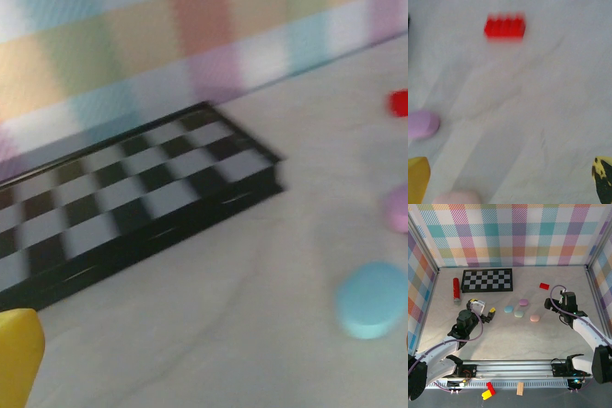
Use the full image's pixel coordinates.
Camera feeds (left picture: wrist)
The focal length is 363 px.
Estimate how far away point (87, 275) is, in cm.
32.2
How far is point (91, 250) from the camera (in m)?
0.312
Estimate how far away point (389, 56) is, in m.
0.598
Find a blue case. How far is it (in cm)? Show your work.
Location: (375, 297)
Edges: (343, 329), (402, 270)
Size in the image = sqrt((402 - 343)^2 + (329 - 270)^2) = 83 px
Physical size ≈ 6.1 cm
Depth = focal length * physical size / size in the image = 363 * 6.1 / 83 = 26.7 cm
